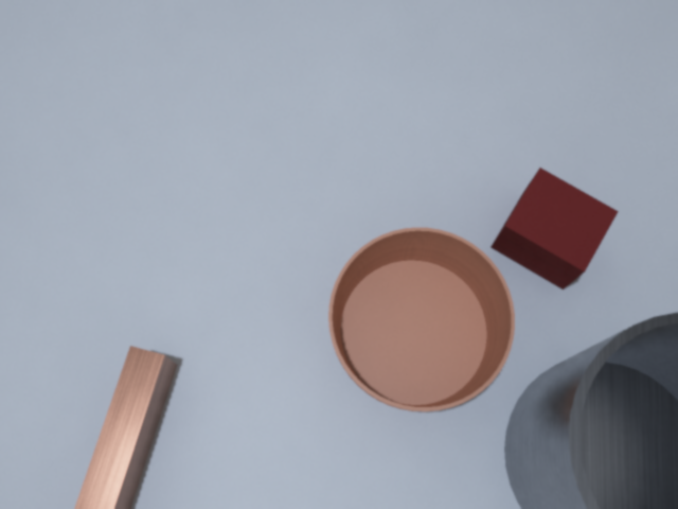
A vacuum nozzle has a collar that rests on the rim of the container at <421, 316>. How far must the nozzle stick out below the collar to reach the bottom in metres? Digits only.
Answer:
0.028
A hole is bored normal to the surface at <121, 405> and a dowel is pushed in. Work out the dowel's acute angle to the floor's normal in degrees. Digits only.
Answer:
0
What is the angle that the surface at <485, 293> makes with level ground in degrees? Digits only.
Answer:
82
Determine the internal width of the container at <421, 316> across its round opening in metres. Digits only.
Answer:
0.062
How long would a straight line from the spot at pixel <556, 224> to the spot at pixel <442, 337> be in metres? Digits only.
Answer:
0.059
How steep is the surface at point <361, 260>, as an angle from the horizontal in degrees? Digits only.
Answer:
84
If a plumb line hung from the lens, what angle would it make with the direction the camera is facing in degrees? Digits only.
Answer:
16
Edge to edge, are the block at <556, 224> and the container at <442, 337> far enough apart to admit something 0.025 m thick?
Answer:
No.
